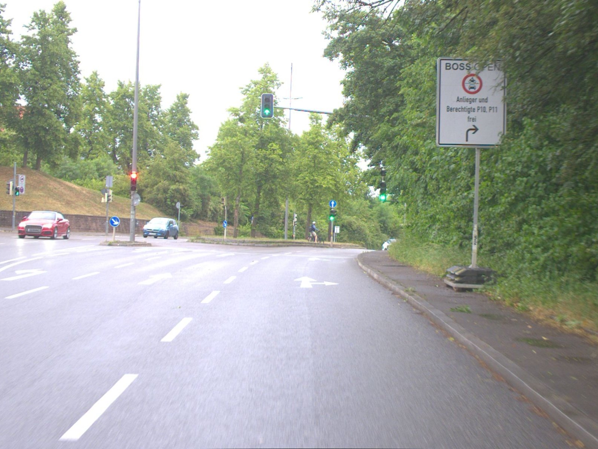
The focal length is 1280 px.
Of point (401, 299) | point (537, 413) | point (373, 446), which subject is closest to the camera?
point (373, 446)

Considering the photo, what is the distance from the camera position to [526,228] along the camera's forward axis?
2271cm

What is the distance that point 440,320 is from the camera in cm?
1683

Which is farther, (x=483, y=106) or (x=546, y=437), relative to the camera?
(x=483, y=106)

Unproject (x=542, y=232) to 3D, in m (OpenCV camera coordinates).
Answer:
(3.78, 0.12, 19.91)

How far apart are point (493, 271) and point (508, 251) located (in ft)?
6.29

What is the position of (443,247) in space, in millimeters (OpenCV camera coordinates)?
(3645, 574, 32380)

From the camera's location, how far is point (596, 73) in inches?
687

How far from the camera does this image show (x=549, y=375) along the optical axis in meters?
10.6

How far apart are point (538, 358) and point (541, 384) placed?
177 cm

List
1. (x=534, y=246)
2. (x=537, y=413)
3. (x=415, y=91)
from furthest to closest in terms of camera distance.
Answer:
1. (x=415, y=91)
2. (x=534, y=246)
3. (x=537, y=413)

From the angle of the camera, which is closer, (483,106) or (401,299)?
(401,299)

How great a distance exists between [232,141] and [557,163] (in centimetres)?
5924

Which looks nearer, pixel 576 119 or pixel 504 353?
pixel 504 353

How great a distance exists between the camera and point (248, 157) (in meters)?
78.7

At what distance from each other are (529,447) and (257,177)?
71.1 m

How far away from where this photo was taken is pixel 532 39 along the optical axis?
14.8m

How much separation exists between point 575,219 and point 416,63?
25381 millimetres

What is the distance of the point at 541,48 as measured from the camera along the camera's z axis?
14.7m

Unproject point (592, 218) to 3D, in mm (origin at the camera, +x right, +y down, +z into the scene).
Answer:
(4017, -85, 17531)

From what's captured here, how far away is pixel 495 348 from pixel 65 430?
18.4ft

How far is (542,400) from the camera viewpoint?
32.0ft

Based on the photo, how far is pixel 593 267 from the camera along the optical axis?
1824 cm
